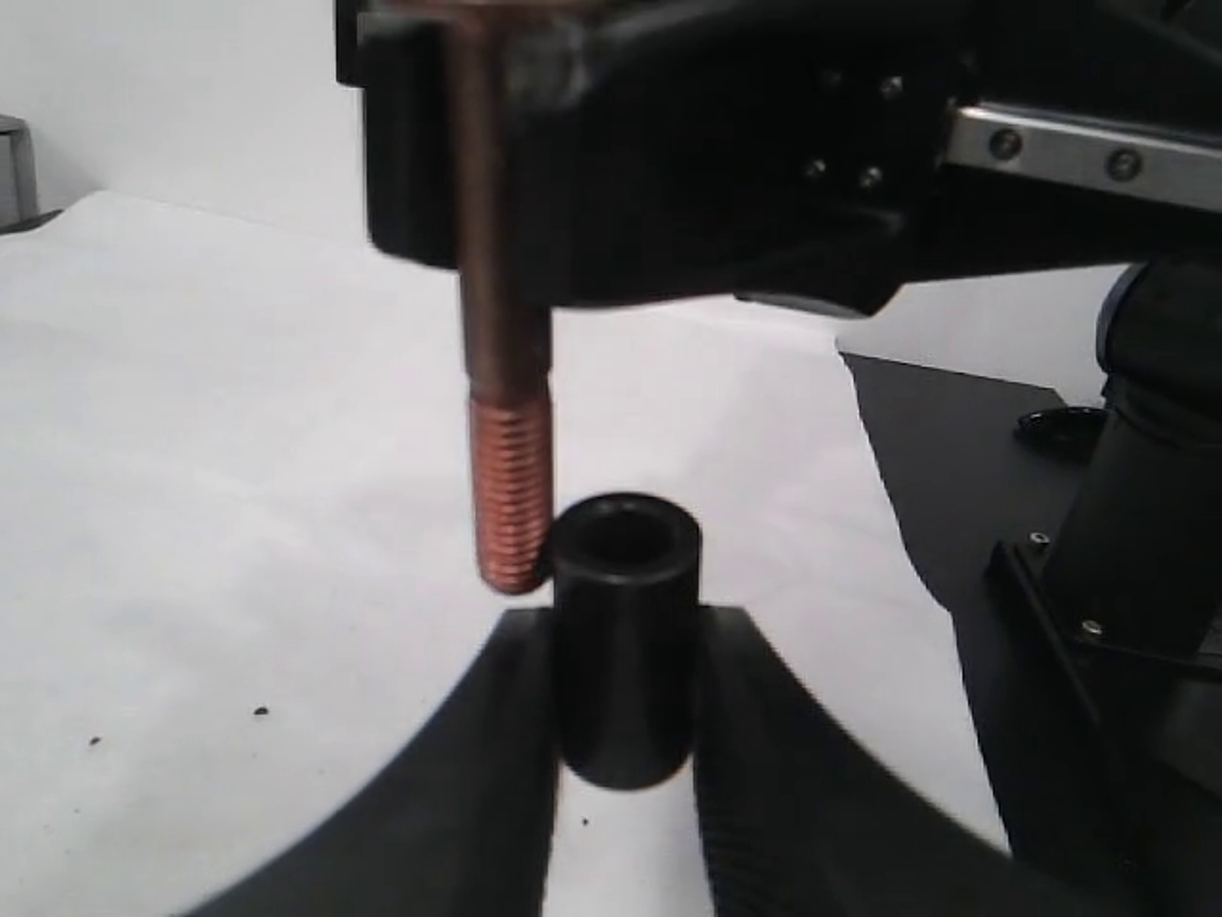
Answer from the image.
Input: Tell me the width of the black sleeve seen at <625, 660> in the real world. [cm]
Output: The black sleeve seen at <625, 660>: about 1.7 cm.
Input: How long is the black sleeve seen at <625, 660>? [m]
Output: That's around 0.035 m.
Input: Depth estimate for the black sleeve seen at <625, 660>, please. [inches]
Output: Roughly 4.2 in.
